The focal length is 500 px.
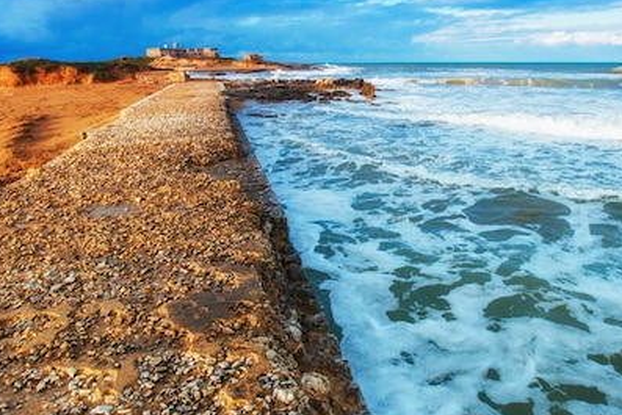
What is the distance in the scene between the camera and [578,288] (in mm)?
5245

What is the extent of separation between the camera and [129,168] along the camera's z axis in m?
7.40

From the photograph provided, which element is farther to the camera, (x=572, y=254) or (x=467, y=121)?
(x=467, y=121)

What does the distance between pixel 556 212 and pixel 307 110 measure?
16968 millimetres

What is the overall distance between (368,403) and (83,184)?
476cm

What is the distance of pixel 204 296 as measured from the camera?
139 inches

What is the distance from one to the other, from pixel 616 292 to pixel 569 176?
5168 mm

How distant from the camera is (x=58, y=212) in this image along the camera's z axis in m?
5.49

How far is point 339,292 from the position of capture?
5452 mm

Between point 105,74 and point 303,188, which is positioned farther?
point 105,74

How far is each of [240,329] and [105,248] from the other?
186 centimetres

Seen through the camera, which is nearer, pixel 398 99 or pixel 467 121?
pixel 467 121

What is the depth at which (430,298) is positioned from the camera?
5193 mm

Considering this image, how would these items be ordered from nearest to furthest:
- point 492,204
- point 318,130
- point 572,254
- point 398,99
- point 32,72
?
point 572,254 < point 492,204 < point 318,130 < point 398,99 < point 32,72

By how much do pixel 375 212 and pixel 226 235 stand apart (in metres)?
3.88

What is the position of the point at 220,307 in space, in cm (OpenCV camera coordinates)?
(-60, 67, 340)

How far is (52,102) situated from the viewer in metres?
23.5

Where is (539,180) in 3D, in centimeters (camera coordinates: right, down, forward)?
(440, -51, 930)

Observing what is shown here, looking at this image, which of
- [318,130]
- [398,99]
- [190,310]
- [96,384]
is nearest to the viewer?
[96,384]

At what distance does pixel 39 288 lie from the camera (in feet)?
12.2

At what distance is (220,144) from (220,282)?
5685 mm

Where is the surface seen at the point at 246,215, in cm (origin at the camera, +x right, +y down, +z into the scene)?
(-66, 8, 523)

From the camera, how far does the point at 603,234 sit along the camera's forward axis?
672cm
